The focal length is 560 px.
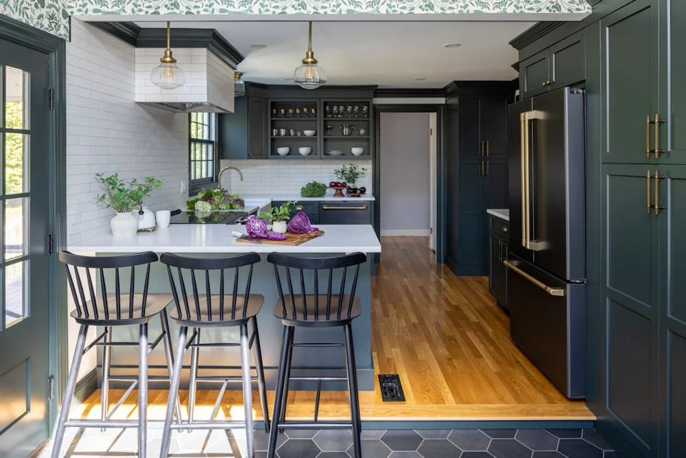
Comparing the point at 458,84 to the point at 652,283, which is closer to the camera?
the point at 652,283

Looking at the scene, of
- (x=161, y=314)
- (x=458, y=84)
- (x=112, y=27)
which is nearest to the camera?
(x=161, y=314)

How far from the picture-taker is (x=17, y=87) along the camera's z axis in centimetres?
252

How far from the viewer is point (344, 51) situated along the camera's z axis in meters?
4.86

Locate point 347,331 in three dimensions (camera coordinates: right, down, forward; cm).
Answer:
(2, 47, 258)

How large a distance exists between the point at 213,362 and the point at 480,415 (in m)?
1.55

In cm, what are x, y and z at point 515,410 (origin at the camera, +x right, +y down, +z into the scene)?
(92, 97, 300)

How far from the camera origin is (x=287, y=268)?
2.44 metres

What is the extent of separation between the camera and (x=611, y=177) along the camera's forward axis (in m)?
2.70

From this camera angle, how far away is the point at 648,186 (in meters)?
2.32

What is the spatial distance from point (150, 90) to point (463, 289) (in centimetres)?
378

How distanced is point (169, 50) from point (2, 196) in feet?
4.29

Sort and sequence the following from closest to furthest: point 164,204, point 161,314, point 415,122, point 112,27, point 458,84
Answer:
point 161,314 < point 112,27 < point 164,204 < point 458,84 < point 415,122

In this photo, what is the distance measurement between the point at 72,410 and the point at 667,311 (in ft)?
9.62

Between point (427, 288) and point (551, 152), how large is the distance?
10.5 feet

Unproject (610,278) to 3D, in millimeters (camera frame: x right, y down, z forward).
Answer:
(1298, 240, 2736)

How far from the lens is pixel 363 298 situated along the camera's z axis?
3250 millimetres

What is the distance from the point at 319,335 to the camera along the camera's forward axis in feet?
10.8

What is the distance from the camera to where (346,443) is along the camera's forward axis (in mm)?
2775

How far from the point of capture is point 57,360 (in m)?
2.90

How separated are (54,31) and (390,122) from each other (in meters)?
7.84

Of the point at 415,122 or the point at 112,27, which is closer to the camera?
the point at 112,27
